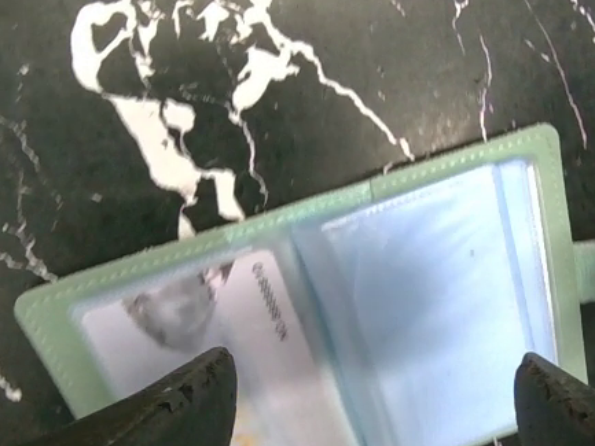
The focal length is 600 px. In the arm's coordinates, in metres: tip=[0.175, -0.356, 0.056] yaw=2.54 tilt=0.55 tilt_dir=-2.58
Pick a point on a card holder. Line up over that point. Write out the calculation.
Card holder: at (378, 295)
Going straight down, the gripper lands at: (346, 311)
Offset right in the image ≈ 0.010 m
Offset up in the image ≈ 0.005 m
Image right, in the arm's axes = (cos(yaw), sin(yaw)) = (cos(2.54), sin(2.54)) = (-0.824, 0.566)
Image up, in the arm's axes = (-sin(yaw), cos(yaw)) = (-0.566, -0.824)
Move = offset right × image right + offset up × image up = 0.010 × (-0.824, 0.566) + 0.005 × (-0.566, -0.824) = (-0.011, 0.002) m
Target = tip + move = (0.175, -0.356) + (-0.011, 0.002) = (0.164, -0.354) m
Length of the move = √((-0.011)² + 0.002²) = 0.011 m
Lined up already (within 0.02 m)? 0.011 < 0.02, so yes
